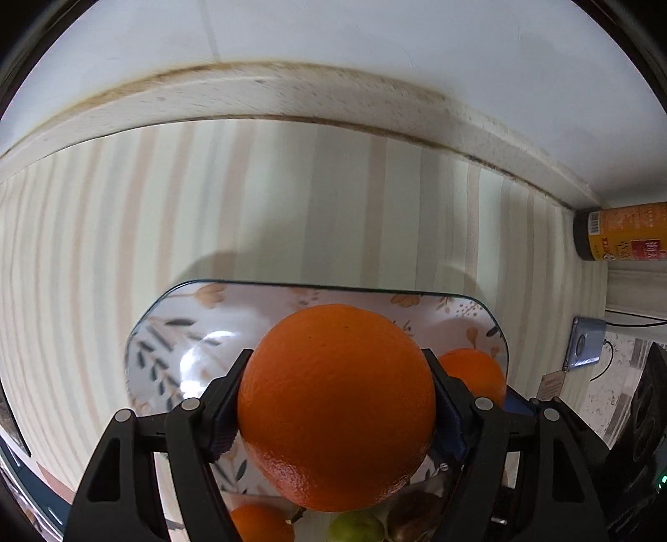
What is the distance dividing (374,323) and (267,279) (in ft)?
0.31

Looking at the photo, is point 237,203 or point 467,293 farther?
point 467,293

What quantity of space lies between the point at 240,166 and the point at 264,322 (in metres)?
0.10

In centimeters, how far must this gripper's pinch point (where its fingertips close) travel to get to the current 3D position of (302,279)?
5.3

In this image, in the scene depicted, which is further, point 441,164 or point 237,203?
point 441,164

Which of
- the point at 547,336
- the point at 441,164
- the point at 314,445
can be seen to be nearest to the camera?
the point at 314,445

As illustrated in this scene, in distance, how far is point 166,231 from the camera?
14.5 centimetres

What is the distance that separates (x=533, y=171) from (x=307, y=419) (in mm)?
261

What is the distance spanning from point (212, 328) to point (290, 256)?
67 mm

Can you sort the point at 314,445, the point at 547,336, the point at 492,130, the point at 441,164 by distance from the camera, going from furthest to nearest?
the point at 547,336
the point at 441,164
the point at 492,130
the point at 314,445

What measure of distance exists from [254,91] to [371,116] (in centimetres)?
8.1

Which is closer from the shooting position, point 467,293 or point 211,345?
point 211,345

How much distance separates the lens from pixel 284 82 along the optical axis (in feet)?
0.38

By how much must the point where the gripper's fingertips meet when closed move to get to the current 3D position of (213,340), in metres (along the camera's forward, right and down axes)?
(0.015, -0.076, 0.001)

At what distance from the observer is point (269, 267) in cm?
15.8

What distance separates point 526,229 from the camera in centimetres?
19.2

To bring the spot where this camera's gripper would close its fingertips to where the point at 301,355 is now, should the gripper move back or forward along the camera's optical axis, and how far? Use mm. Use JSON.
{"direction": "back", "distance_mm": 58}

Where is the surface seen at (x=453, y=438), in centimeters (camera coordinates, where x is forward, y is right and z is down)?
(6.2, 3.6, 4.8)

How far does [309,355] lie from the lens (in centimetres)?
7.2

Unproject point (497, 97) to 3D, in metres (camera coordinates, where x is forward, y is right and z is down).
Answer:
(0.108, 0.105, -0.121)

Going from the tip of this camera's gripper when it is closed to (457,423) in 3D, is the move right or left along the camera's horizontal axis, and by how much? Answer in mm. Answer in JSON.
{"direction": "right", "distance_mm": 37}

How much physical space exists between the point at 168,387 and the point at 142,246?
0.10 m

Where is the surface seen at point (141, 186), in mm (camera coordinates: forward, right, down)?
(139, -143, -72)

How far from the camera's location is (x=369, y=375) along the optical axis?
69mm

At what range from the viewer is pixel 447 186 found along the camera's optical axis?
0.18 meters

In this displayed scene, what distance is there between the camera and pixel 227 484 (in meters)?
0.13

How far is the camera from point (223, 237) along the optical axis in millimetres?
152
